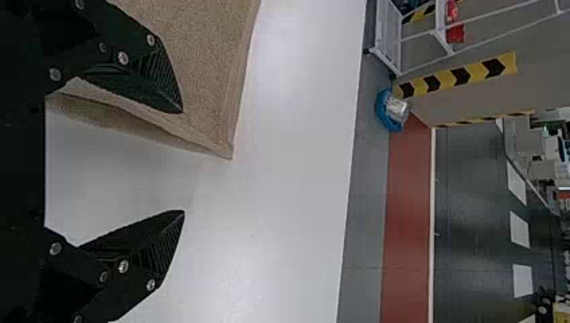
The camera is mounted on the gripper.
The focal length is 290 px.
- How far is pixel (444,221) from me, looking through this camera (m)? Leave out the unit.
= 2.983
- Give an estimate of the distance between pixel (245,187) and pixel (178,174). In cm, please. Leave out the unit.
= 7.1
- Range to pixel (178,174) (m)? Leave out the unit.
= 0.249
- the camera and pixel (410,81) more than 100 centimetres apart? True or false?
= True
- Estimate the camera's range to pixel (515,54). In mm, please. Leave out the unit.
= 1783
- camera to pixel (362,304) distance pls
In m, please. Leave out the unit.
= 1.813
